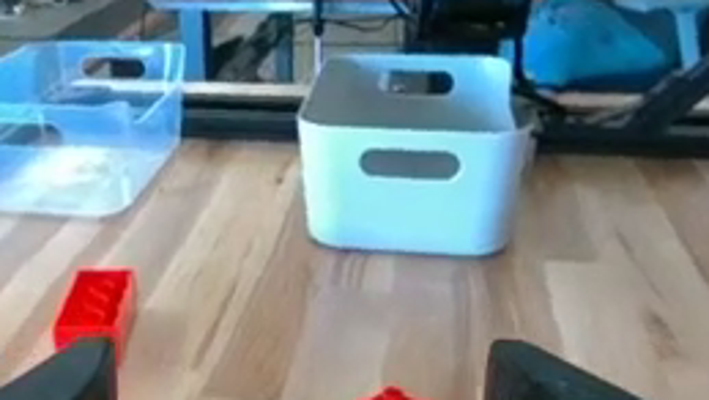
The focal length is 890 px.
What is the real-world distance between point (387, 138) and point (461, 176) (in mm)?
49

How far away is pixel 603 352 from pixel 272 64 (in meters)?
1.823

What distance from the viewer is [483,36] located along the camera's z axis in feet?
2.352

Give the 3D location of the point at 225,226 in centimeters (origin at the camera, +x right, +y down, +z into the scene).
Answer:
(-8.7, 1.7, 58.4)

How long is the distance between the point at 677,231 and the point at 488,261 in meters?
0.135

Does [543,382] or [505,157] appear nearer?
[543,382]

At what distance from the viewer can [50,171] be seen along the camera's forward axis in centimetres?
59.1

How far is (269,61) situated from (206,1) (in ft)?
1.481

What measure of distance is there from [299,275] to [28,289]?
158 millimetres

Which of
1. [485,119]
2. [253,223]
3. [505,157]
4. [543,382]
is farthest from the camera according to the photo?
[485,119]

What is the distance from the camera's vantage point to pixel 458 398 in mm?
414

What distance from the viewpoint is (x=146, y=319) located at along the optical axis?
18.40 inches

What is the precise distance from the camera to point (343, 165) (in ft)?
1.745

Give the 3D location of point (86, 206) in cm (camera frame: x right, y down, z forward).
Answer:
(-18.7, 0.5, 59.9)

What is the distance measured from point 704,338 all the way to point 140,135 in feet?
1.252

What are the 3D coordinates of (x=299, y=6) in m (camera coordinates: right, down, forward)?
(-0.115, -0.385, 1.787)

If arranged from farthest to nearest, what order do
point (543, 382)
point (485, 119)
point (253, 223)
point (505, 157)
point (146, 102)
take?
point (146, 102) → point (485, 119) → point (253, 223) → point (505, 157) → point (543, 382)

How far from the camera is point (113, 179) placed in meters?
0.598

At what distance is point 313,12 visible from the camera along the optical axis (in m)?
1.737

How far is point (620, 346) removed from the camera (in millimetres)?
463

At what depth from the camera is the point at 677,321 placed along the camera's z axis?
489 millimetres

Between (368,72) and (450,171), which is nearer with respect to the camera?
(450,171)

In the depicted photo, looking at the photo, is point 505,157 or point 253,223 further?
point 253,223
